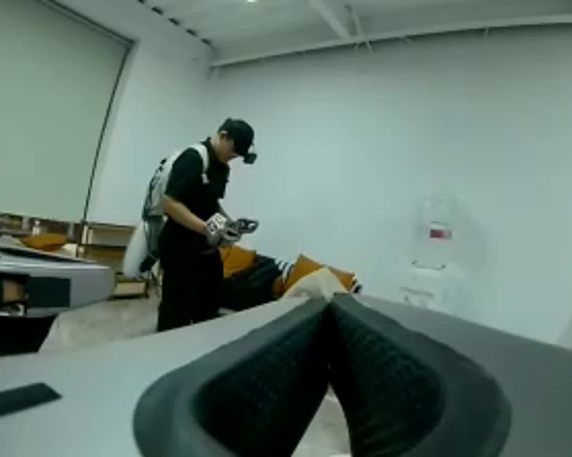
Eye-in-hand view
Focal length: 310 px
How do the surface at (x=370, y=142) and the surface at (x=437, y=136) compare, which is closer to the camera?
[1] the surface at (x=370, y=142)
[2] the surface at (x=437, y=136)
[2]
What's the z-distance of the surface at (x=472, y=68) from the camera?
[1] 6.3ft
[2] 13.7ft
[1]
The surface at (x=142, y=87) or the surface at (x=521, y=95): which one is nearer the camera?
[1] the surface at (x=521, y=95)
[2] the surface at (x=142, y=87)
[1]
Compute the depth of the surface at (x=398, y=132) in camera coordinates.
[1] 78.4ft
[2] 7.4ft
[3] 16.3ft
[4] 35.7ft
[2]
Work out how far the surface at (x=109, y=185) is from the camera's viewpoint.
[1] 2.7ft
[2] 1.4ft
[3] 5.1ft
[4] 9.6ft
[4]
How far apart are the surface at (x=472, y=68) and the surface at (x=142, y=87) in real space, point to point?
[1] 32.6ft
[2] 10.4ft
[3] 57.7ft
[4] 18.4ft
[2]
